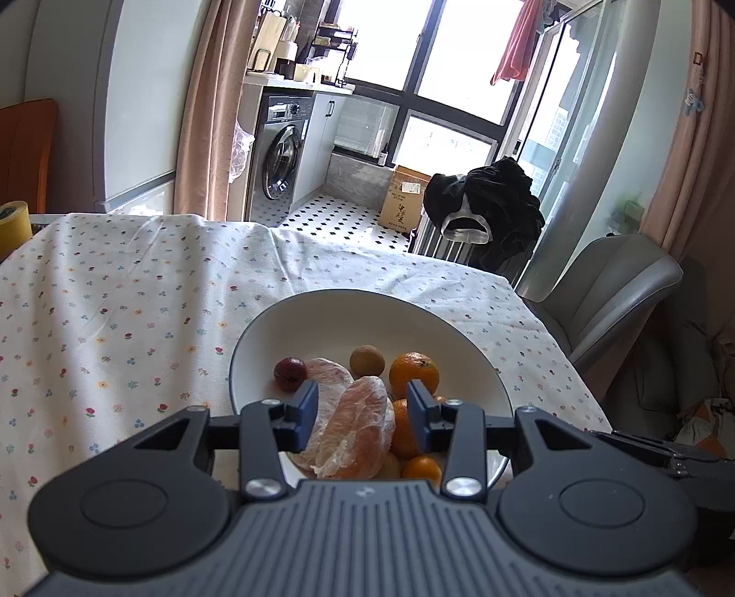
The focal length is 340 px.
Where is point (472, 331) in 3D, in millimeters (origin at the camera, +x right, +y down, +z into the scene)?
(126, 29, 379)

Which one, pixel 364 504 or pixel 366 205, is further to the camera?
pixel 366 205

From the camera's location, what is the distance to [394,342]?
0.997 ft

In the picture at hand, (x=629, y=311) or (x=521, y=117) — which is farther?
(x=521, y=117)

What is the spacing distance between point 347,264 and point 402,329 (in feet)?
0.511

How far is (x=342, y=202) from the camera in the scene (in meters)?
2.756

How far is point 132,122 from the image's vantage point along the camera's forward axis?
679 millimetres

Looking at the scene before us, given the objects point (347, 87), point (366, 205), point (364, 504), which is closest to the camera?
point (364, 504)

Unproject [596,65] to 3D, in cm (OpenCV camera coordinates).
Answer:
(103.1, -106.3, 94.9)

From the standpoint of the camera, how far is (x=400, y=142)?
2.558 metres

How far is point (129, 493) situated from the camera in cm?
4.8

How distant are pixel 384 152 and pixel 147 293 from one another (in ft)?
8.805

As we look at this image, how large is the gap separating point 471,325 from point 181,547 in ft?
1.260

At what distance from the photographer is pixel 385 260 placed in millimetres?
467

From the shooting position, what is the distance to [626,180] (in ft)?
3.041

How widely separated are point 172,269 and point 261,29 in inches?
57.39

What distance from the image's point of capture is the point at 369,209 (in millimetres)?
2793

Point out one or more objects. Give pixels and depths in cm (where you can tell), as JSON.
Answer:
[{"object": "grey chair", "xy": [611, 294], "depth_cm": 89.7}, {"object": "white bowl", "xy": [368, 296], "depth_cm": 31.0}, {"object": "yellow tape roll", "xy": [14, 225]}, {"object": "brown round fruit", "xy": [366, 360], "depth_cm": 26.5}, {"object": "dark red plum", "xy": [291, 373], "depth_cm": 23.3}]
